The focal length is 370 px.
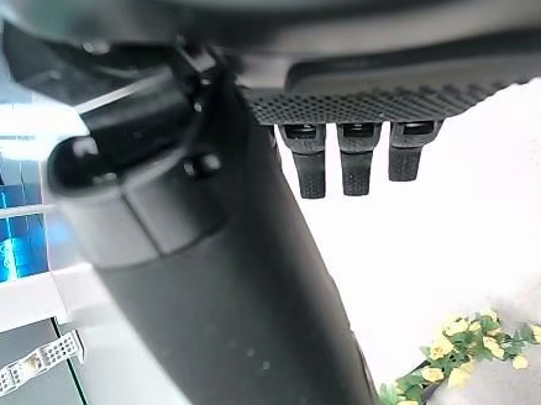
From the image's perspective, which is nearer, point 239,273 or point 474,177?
point 239,273

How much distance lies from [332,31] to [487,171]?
0.688 meters

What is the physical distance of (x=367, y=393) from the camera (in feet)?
0.273

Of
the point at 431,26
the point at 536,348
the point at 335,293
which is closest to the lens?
the point at 431,26

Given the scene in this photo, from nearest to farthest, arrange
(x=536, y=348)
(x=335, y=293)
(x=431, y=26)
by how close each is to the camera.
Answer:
1. (x=431, y=26)
2. (x=335, y=293)
3. (x=536, y=348)

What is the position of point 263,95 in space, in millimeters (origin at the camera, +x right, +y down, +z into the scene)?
(-1, -22, 77)

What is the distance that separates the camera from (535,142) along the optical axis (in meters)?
0.570

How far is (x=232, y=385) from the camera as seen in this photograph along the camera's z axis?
0.067 m

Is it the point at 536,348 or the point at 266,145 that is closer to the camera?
the point at 266,145

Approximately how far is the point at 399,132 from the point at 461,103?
0.231ft

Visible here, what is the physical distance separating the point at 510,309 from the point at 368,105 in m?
0.713

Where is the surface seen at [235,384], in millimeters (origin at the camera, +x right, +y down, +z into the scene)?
(-7, 34, 67)

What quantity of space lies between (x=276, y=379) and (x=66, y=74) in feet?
0.197

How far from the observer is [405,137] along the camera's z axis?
0.152 metres

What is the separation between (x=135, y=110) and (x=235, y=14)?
0.020m

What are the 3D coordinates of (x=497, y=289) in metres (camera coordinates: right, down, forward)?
(0.424, 0.162, 0.637)

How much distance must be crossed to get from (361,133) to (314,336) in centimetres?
11.0

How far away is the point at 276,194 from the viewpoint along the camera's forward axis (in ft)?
0.210

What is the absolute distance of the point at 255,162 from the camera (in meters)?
0.062

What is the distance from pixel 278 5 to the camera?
0.052 m

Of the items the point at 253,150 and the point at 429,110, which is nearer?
the point at 253,150

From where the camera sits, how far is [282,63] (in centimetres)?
6.3

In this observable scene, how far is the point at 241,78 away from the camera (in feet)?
0.217
